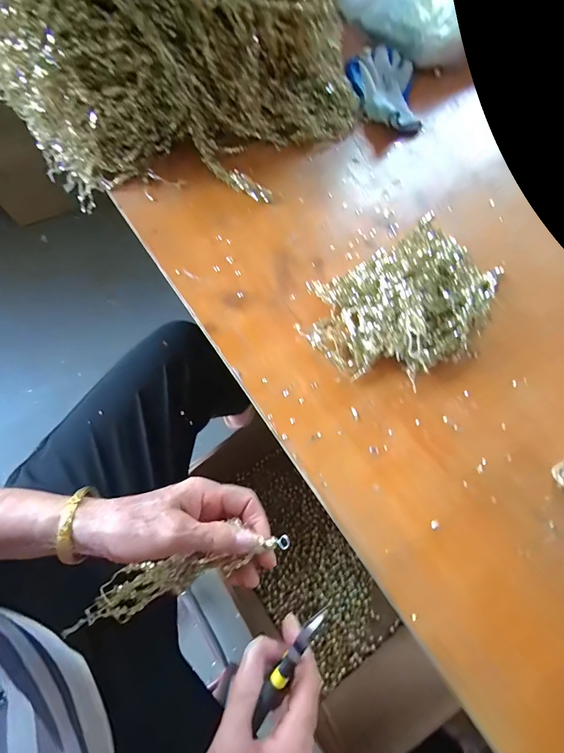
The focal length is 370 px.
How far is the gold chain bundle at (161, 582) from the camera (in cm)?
30.6
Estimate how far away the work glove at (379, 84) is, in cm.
54.4
